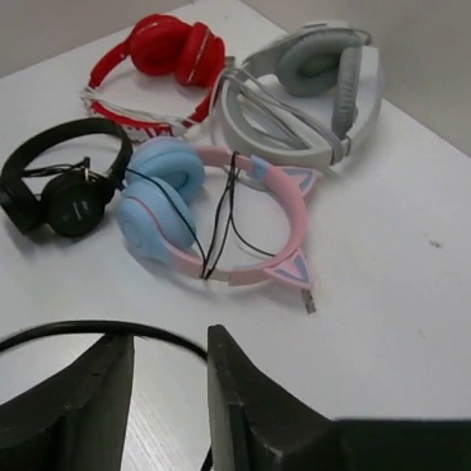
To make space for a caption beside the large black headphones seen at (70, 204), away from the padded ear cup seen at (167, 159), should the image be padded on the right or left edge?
left
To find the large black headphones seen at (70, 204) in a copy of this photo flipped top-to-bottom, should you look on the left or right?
left
